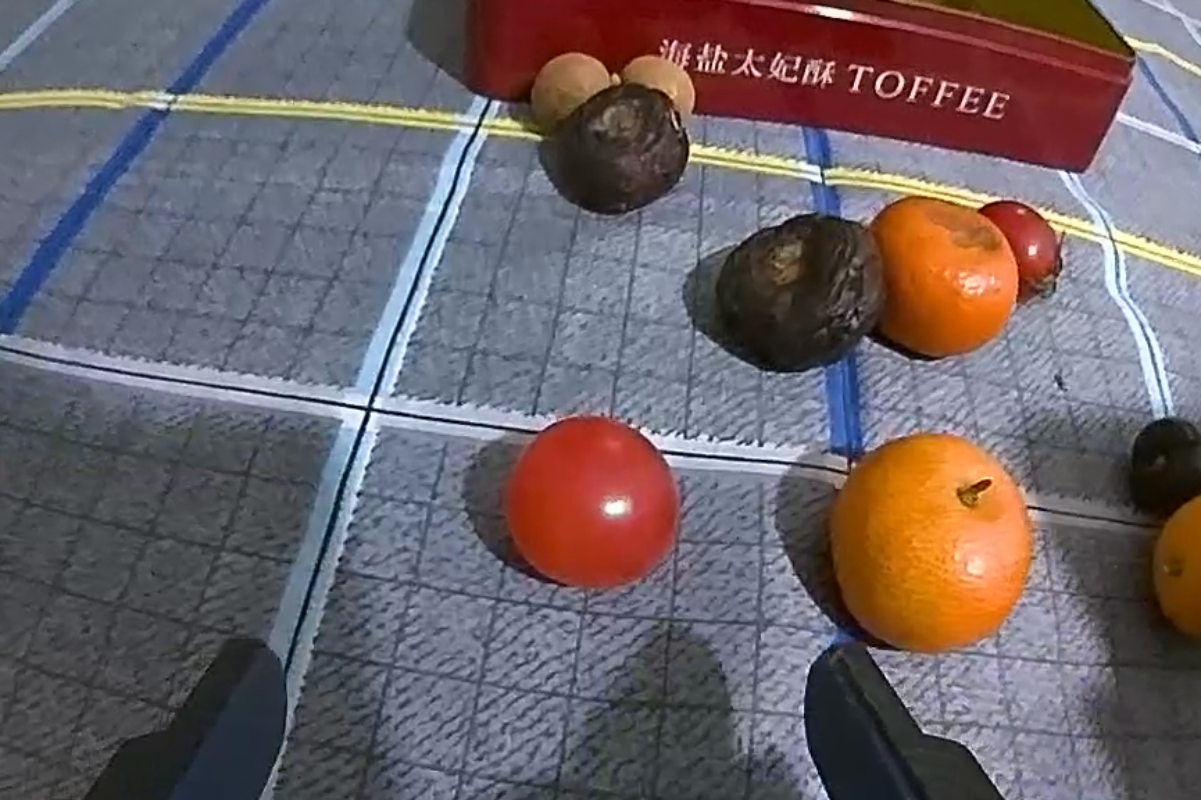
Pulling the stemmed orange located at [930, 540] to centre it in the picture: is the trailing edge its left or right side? Right
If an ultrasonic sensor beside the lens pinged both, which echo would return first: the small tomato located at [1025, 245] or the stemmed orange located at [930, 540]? The stemmed orange
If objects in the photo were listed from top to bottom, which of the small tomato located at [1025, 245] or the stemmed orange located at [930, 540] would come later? The stemmed orange
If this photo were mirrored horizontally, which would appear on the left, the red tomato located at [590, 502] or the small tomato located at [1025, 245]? The small tomato
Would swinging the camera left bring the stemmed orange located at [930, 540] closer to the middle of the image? No
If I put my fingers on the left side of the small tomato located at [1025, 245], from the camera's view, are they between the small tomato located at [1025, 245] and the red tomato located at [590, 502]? Yes
